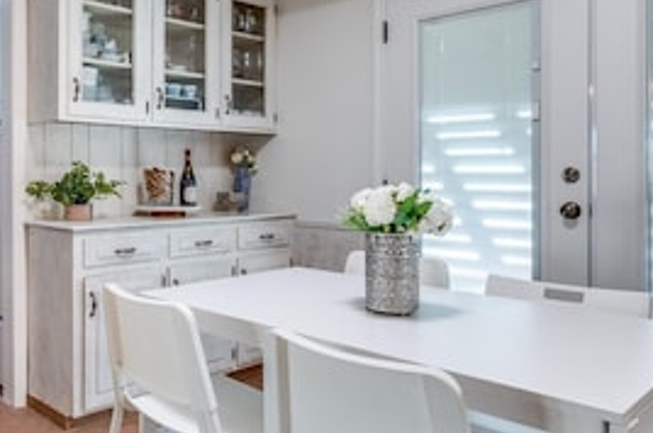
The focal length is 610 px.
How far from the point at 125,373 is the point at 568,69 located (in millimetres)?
2212

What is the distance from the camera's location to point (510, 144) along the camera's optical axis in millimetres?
3015

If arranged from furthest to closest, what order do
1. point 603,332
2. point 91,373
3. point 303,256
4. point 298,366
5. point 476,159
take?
point 303,256, point 476,159, point 91,373, point 603,332, point 298,366

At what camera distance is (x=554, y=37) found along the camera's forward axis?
9.39ft

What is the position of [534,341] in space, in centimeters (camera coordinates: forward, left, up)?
(154, -43, -27)

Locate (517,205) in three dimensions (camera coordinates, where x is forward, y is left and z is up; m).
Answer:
(3.01, -0.79, 0.06)

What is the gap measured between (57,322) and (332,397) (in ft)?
6.13

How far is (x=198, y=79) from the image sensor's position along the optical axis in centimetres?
329

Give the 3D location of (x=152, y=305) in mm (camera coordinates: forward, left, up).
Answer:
(1398, 419, -210)

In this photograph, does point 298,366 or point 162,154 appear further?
point 162,154

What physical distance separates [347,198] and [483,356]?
84.7 inches

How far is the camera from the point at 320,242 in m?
3.58

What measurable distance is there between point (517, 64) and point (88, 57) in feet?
6.43

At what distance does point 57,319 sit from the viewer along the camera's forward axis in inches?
101

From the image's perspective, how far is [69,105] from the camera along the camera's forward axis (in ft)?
8.48

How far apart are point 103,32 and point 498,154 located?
1.95 meters

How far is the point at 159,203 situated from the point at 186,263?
504 mm

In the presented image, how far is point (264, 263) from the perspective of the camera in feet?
11.4

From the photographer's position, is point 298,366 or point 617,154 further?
point 617,154

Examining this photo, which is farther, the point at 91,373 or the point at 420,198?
the point at 91,373

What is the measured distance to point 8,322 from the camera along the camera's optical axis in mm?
2698

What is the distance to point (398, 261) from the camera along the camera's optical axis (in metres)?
1.71

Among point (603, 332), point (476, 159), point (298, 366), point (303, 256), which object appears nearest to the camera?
point (298, 366)
